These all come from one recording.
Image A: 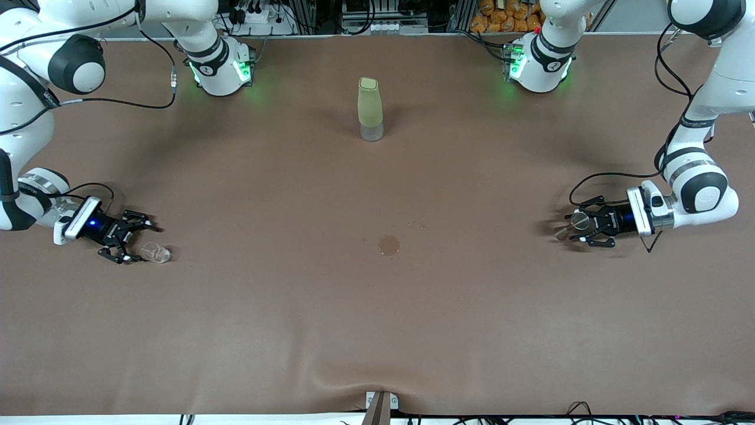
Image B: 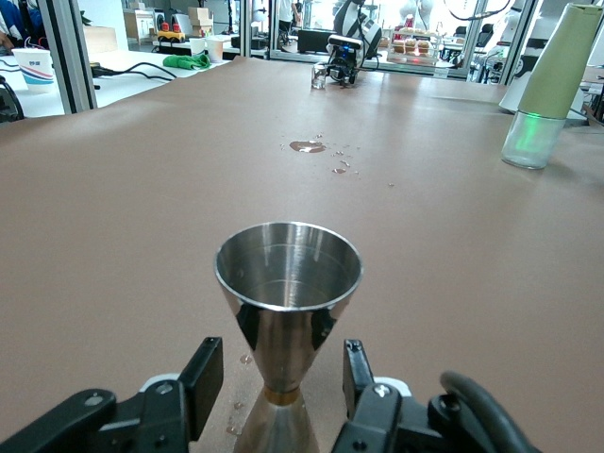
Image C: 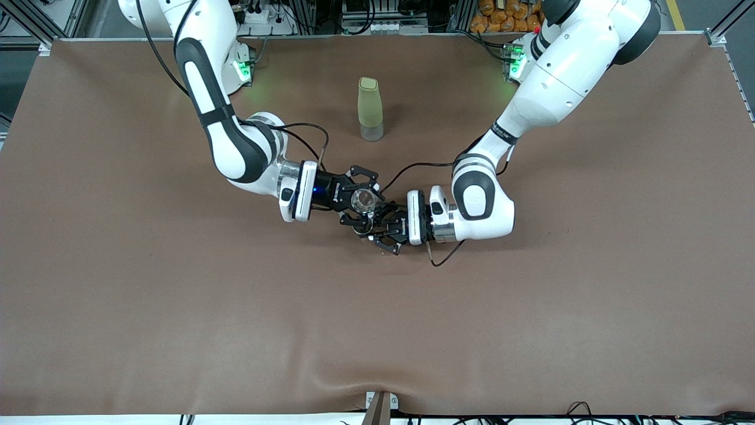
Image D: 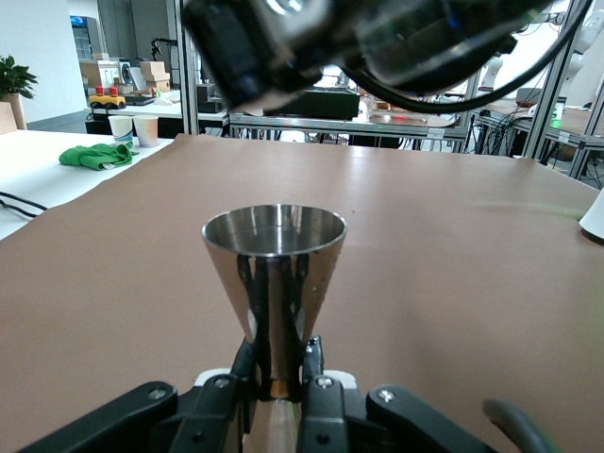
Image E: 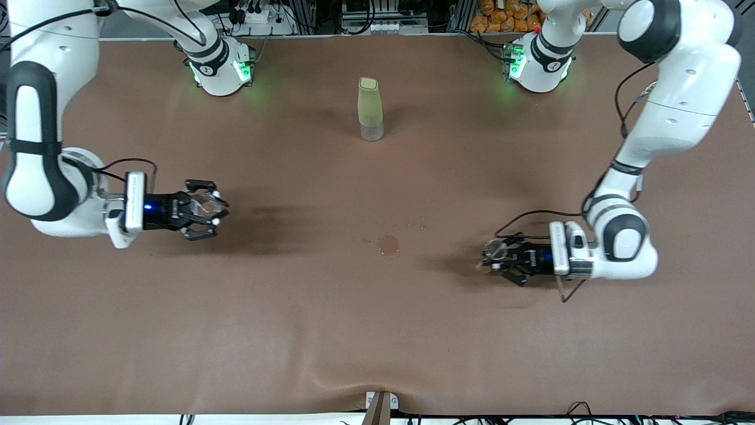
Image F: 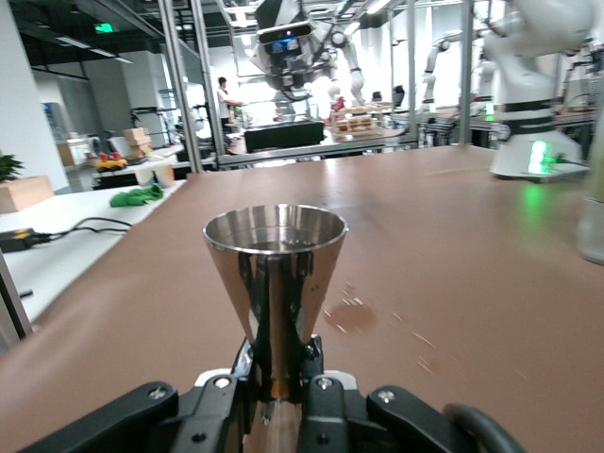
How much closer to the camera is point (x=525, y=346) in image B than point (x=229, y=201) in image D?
46.2 centimetres
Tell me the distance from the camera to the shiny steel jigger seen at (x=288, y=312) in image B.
Roughly 9.8 centimetres
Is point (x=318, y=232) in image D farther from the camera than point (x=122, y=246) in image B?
No
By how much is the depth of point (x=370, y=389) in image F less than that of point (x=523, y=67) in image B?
66.4 centimetres
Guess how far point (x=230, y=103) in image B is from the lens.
Roughly 84.5 centimetres
